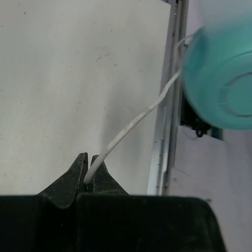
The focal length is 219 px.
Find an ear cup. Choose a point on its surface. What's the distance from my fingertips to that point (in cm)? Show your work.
Where the fingertips would meet: pixel (91, 159), depth ≈ 14.9 cm
Ear cup: pixel (234, 78), depth ≈ 14.1 cm
Forward = object depth - fingertip depth = 14.1 - 14.9 = -0.8 cm
Right of the fingertips ≈ 9.3 cm
Down from the fingertips ≈ -5.4 cm
Distance = sqrt(forward^2 + right^2 + down^2) = sqrt((-0.8)^2 + 9.3^2 + (-5.4)^2) = 10.8 cm
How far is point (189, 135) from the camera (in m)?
0.449
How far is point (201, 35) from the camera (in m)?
0.157
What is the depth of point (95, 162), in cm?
12.4
